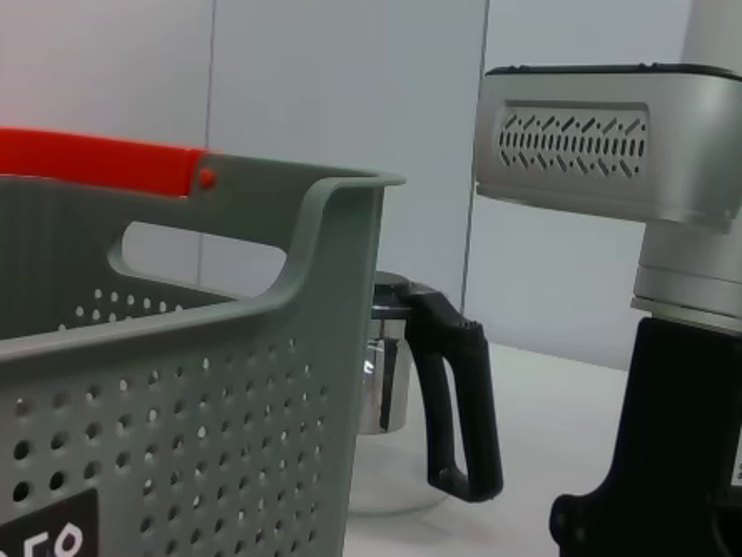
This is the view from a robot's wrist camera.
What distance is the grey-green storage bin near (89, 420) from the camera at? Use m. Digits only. 0.262
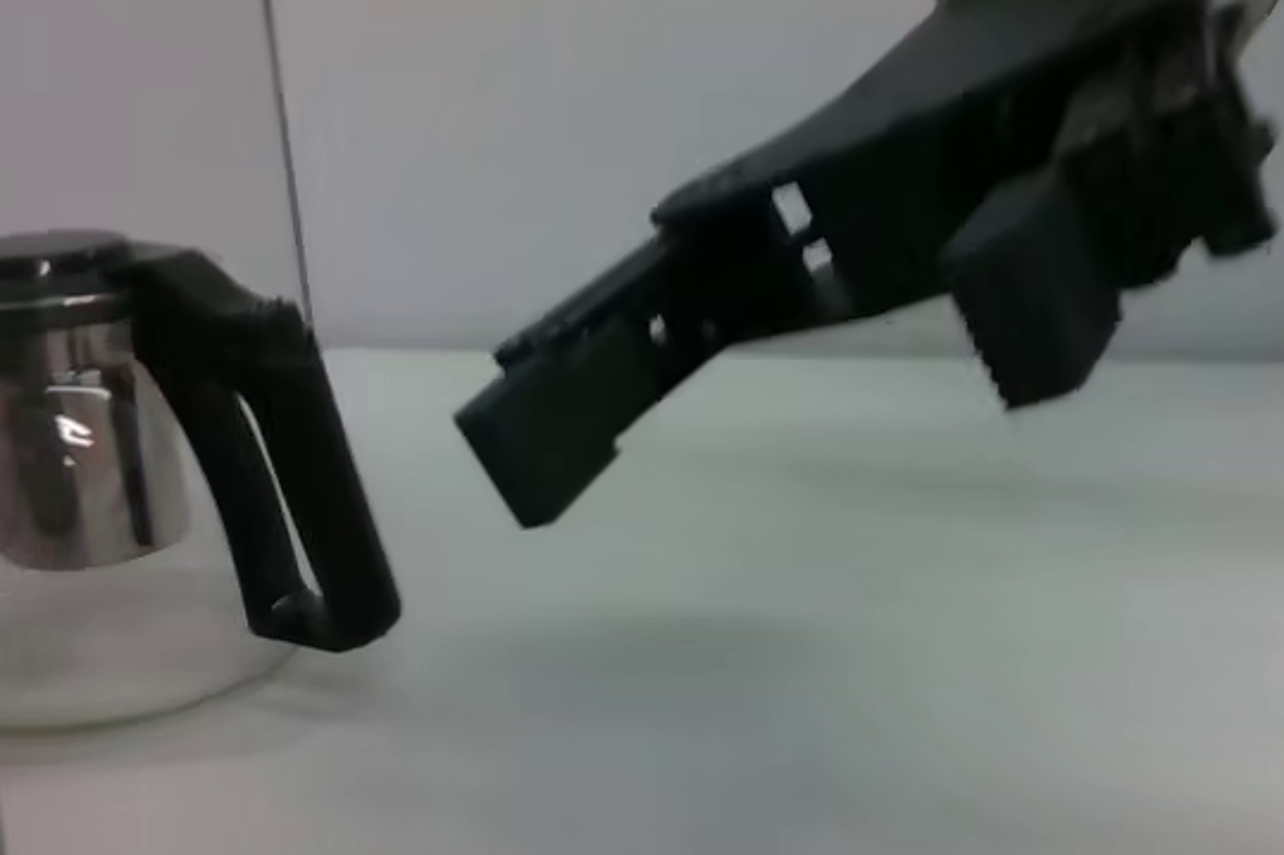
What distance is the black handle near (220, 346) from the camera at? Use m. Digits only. 0.353
